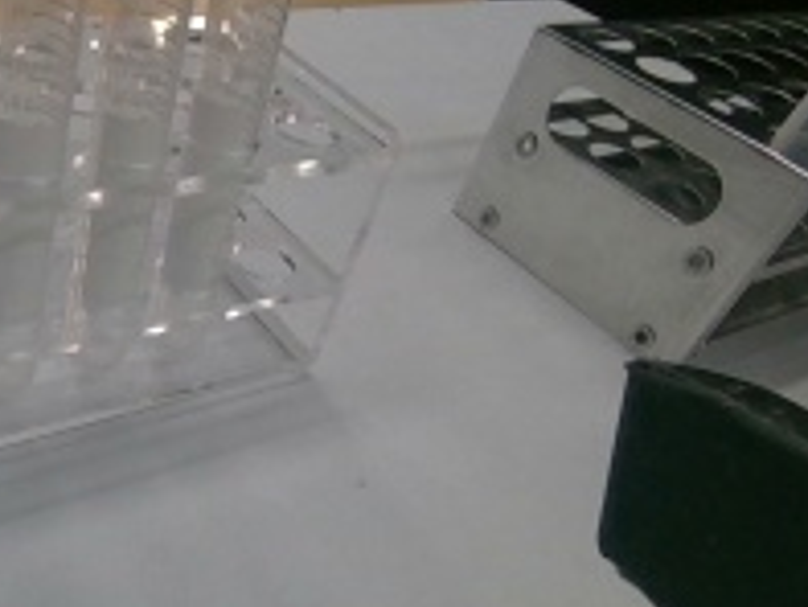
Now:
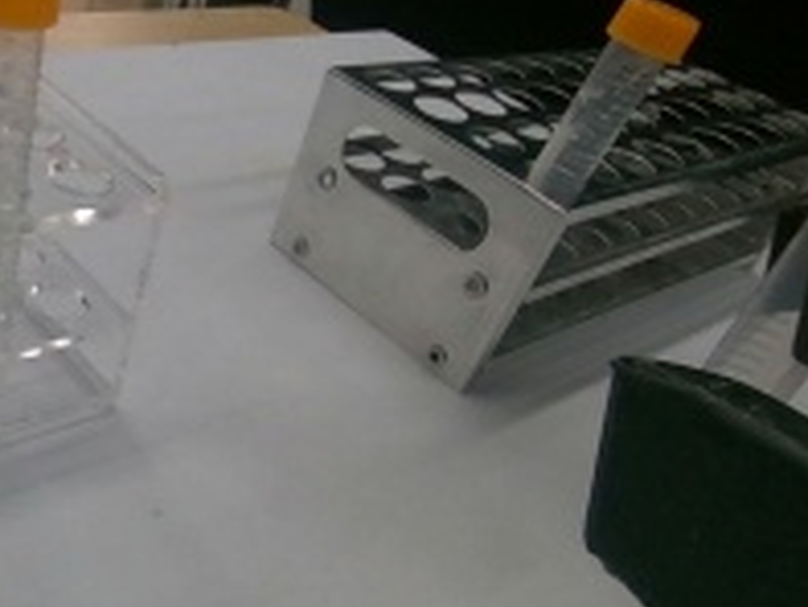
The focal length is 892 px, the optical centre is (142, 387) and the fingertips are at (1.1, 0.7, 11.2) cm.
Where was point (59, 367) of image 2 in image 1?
[253, 330]
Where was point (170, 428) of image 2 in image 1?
[366, 398]
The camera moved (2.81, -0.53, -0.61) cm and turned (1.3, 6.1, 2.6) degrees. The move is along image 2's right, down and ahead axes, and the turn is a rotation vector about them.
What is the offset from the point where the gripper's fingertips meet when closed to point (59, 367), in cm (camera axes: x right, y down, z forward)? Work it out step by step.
In image 1: (253, 330)
Lens distortion: small
With the camera's turn undone = (253, 330) rotated by (-1.3, -6.1, -2.6) degrees = (155, 348)
Disparity in x = 155 − 59 = 96 px
Pixels from centre = 155 − 142 = 13 px
Depth = (focal length × move right − pixels from centre × move ahead) ÷ disparity = (892 × 2.81 − 13 × (-0.61)) ÷ 96 = (2506.52 − (-7.93)) ÷ 96 = 2514.45 ÷ 96 = 26.2 cm
Right of the camera = (x − centre x) × depth ÷ focal length = (59 − 142) × 26.2 ÷ 892 = -2.4 cm
Down from the camera = (y − centre y) × depth ÷ focal length = (367 − 387) × 26.2 ÷ 892 = -0.6 cm
Offset = (right, down, depth) − fingertips = (-2.4, -0.6, 26.2) − (1.1, 0.7, 11.2) = (-3.5, -1.3, 15.0) cm
Between the fingers? no
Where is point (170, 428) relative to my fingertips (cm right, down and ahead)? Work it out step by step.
In image 1: (366, 398)
Lens distortion: small
With the camera's turn undone = (366, 398) rotated by (-1.3, -6.1, -2.6) degrees = (268, 410)
Disparity in x = 268 − 170 = 98 px
Pixels from centre = 268 − 142 = 126 px
Depth = (focal length × move right − pixels from centre × move ahead) ÷ disparity = (892 × 2.81 − 126 × (-0.61)) ÷ 98 = (2506.52 − (-76.86)) ÷ 98 = 2583.38 ÷ 98 = 26.4 cm
Right of the camera = (x − centre x) × depth ÷ focal length = (170 − 142) × 26.4 ÷ 892 = 0.8 cm
Down from the camera = (y − centre y) × depth ÷ focal length = (428 − 387) × 26.4 ÷ 892 = 1.2 cm
Offset = (right, down, depth) − fingertips = (0.8, 1.2, 26.4) − (1.1, 0.7, 11.2) = (-0.3, 0.5, 15.2) cm
Between the fingers? no
